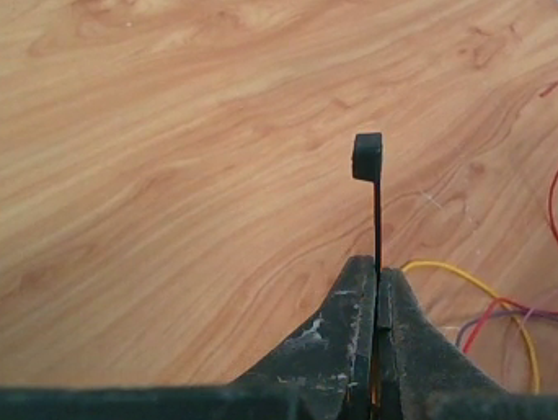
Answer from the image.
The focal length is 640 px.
**Question:** Depth order question: does the spot at pixel (186,105) come after the spot at pixel (25,366) going away from the camera?
**Answer:** Yep.

**Question:** Depth order question: does the spot at pixel (178,49) come after the spot at pixel (193,391) going away from the camera?
**Answer:** Yep.

**Question:** Depth order question: does the spot at pixel (149,93) come after the spot at pixel (478,159) going away from the camera?
**Answer:** Nope.

**Question:** Tell me the distance between the camera and the spot at pixel (146,71). Give it in inches. Just the number.
**Answer:** 11.9

**Question:** In the actual world, the spot at pixel (25,366) is how far from the spot at pixel (146,71)? Give it in inches. Just the number.
**Answer:** 5.8

**Question:** distance from the spot at pixel (193,391) to the spot at pixel (186,105)? Give it in inches. Just the number.
**Answer:** 10.7

